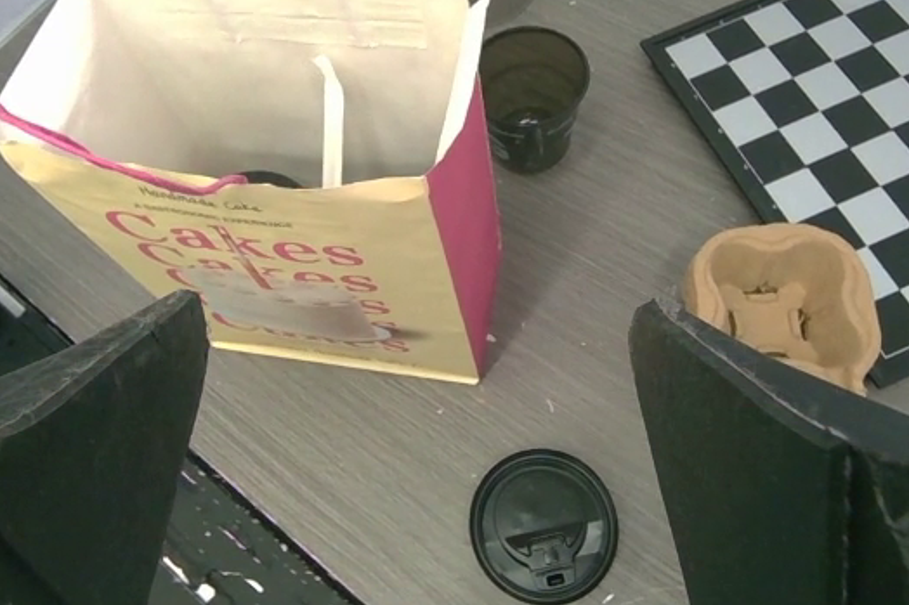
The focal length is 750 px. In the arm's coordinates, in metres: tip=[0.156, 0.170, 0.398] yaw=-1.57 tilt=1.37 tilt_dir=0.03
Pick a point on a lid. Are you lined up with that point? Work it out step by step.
Lid: at (545, 524)
Where the gripper would land if lowered straight down: (511, 526)
Offset right in the picture: about 0.021 m
Offset up in the picture: about 0.001 m
Picture right, in the arm's axes = (cos(yaw), sin(yaw)) = (cos(-1.57), sin(-1.57)) = (0.001, -1.000)
Picture up, in the arm's axes = (-sin(yaw), cos(yaw)) = (1.000, 0.001)
Move = offset right * picture right + offset up * picture up = 0.021 * (0.001, -1.000) + 0.001 * (1.000, 0.001) = (0.001, -0.021) m
Goal = tip + move = (0.156, 0.170) + (0.001, -0.021) = (0.157, 0.149) m
Length of the move = sqrt(0.001^2 + (-0.021)^2) = 0.021 m
Lined up (within 0.02 m)? 0.021 >= 0.02, so no
